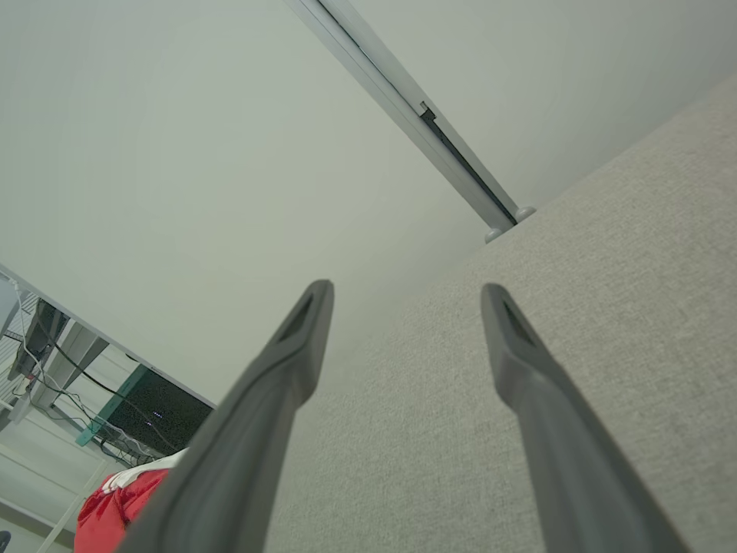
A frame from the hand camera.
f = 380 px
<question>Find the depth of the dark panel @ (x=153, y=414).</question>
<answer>Looks like 2.049 meters.</answer>
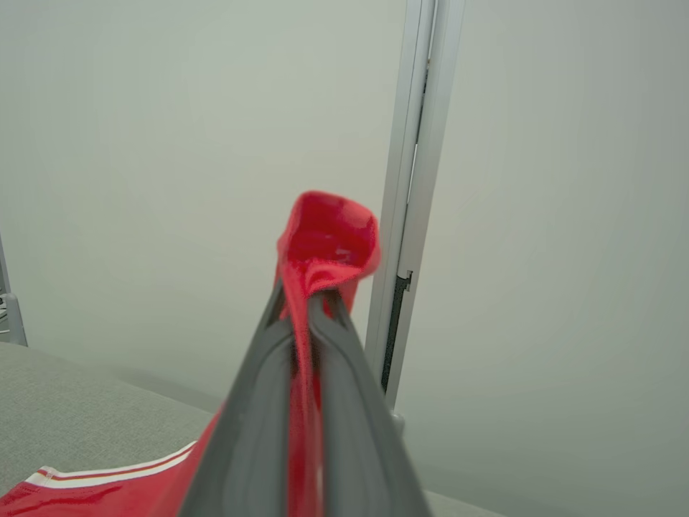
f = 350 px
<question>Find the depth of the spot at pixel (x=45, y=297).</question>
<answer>Looks like 0.824 meters.</answer>
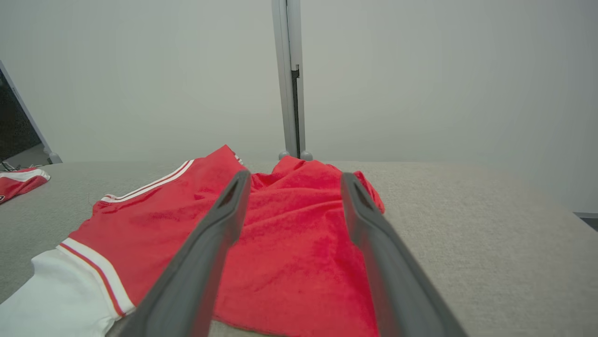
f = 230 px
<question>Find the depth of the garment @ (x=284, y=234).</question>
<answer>Looks like 0.236 meters.</answer>
